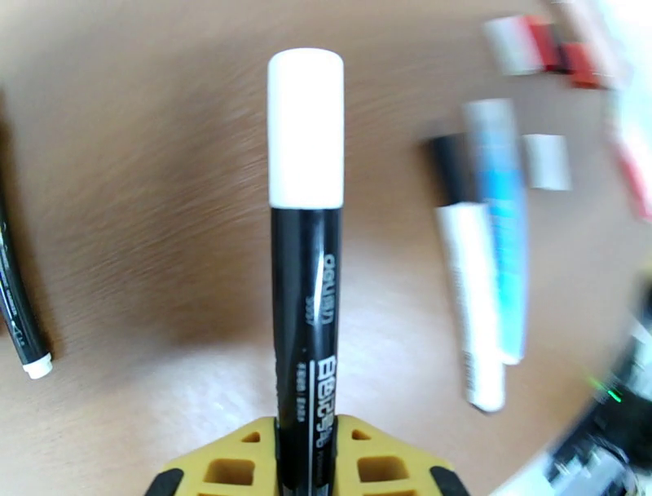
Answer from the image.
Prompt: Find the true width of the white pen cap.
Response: 1.5 cm.

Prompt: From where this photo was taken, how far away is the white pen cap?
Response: 6.0 cm.

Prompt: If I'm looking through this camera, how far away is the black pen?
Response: 6.8 cm.

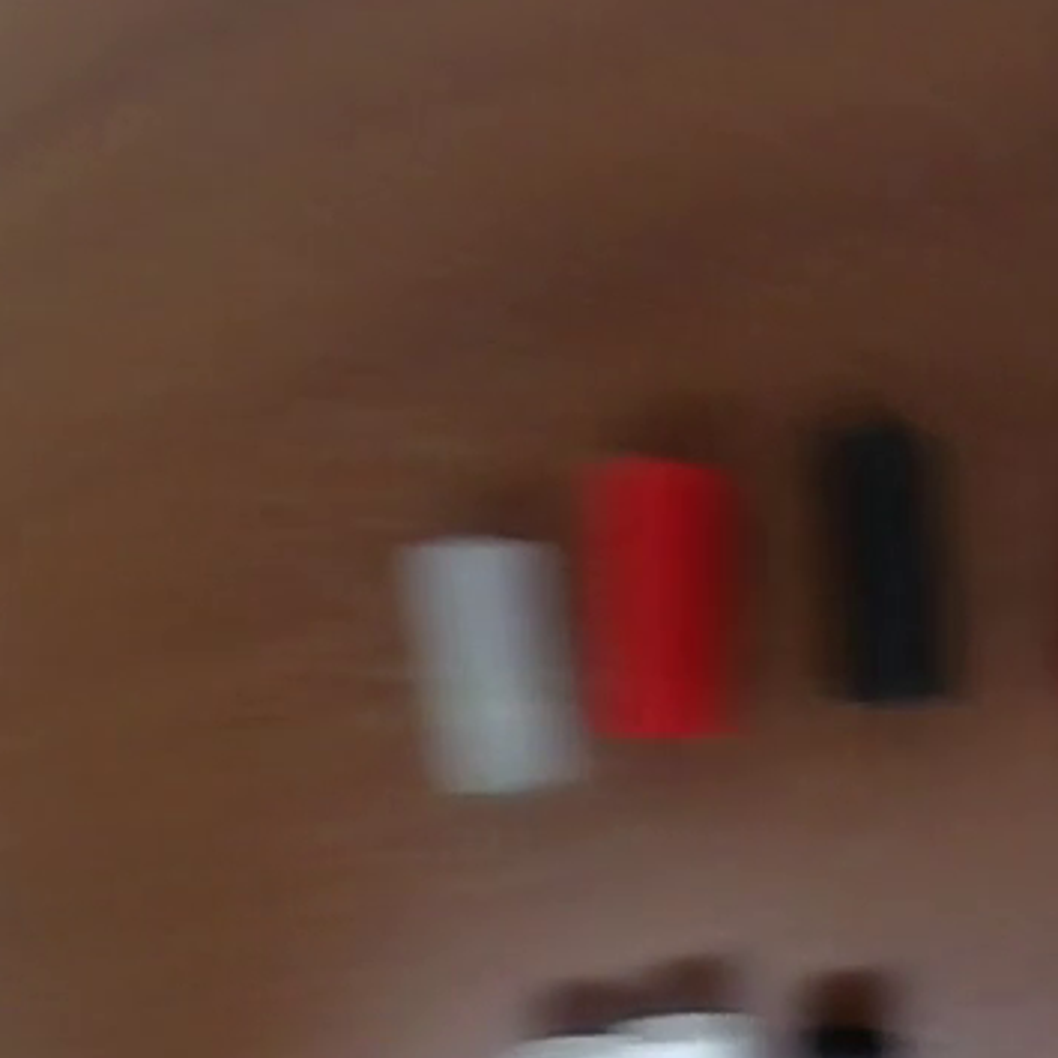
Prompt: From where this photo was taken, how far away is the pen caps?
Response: 17.6 cm.

